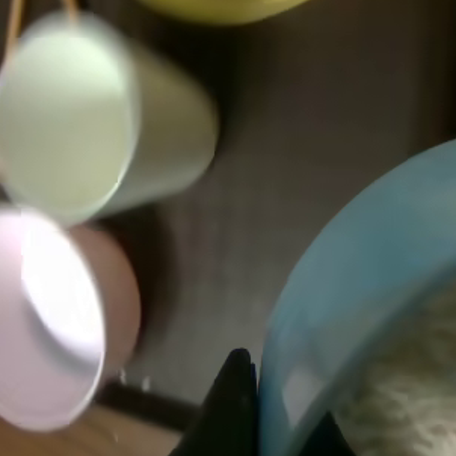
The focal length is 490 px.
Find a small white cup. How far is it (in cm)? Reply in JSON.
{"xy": [103, 117], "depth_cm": 24.6}
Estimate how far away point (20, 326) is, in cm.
31.2
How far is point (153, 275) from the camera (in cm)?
28.0
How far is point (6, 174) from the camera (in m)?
0.208
